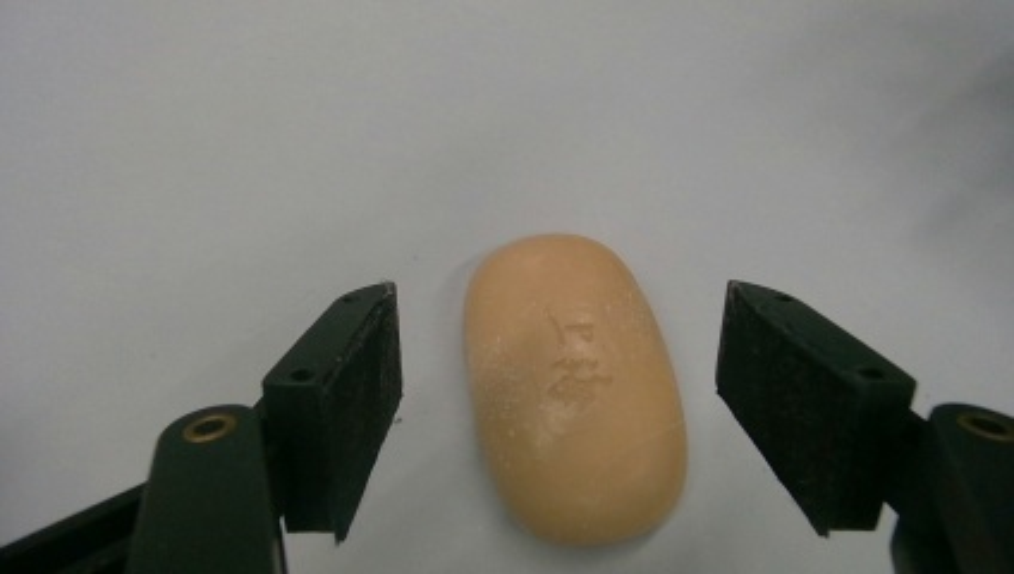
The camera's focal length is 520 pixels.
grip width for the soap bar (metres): 0.056
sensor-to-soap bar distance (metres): 0.137
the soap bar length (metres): 0.089
